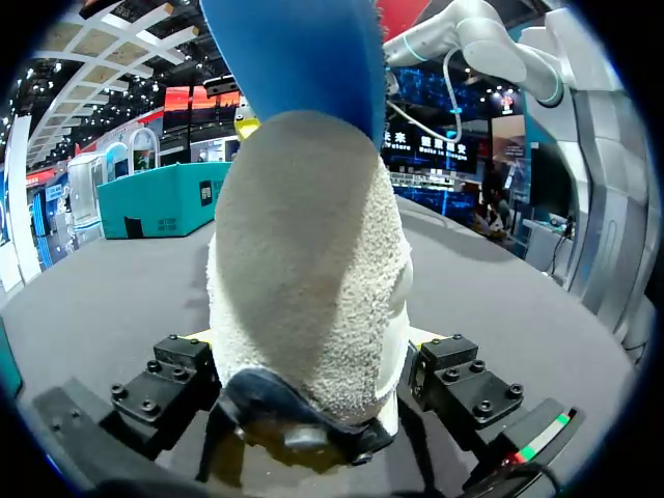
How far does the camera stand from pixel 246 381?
4.4 centimetres

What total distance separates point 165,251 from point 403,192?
252.9 centimetres

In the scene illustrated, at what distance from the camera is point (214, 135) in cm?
392.5

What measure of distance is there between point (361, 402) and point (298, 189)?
56 mm

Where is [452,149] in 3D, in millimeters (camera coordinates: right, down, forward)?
(1663, -1281, 2295)

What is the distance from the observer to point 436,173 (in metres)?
2.374

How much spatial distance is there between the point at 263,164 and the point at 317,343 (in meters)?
0.045

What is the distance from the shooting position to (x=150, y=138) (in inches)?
140.81

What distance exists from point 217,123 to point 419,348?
5234 millimetres

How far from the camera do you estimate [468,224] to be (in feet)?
8.809

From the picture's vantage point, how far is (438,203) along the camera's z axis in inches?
99.00

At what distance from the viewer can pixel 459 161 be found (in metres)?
2.362

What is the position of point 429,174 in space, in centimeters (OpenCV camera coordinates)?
(127.3, -90.1, 236.9)

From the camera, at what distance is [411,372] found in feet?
0.241

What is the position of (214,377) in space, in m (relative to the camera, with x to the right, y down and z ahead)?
(-0.043, 0.050, 0.067)

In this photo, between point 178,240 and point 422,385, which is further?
point 178,240

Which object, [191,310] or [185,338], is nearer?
[185,338]

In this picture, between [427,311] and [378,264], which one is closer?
[378,264]

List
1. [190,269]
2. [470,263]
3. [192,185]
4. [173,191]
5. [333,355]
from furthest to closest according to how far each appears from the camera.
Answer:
[192,185], [173,191], [470,263], [190,269], [333,355]

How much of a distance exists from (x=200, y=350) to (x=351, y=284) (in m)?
0.058

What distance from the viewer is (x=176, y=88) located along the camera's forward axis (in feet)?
10.645

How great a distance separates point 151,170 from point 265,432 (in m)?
0.459

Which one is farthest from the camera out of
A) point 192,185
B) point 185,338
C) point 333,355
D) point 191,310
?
point 192,185
